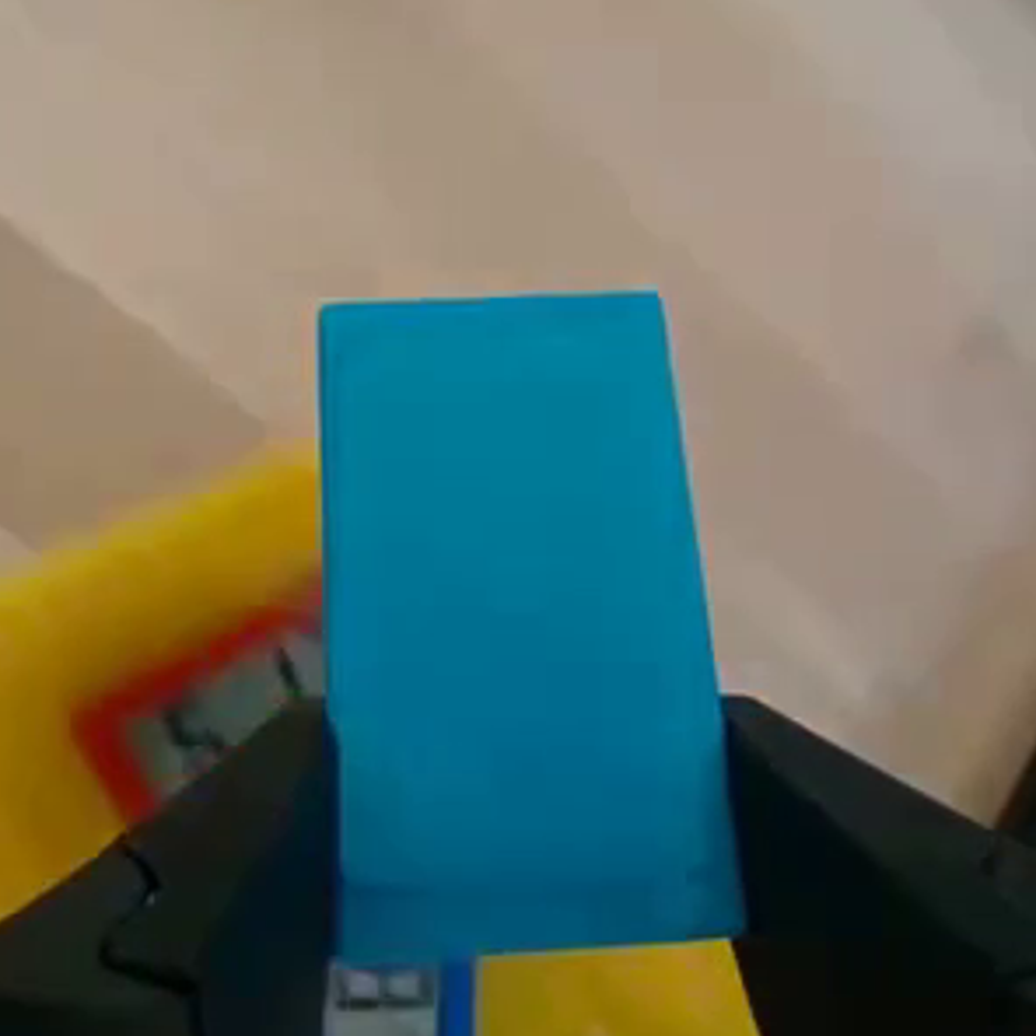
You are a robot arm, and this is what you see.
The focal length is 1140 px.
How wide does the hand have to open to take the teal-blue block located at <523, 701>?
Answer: It measures about 0.033m.
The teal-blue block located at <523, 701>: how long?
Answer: Estimated 0.059m.
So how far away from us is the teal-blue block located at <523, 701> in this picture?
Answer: It's 0.097m away.
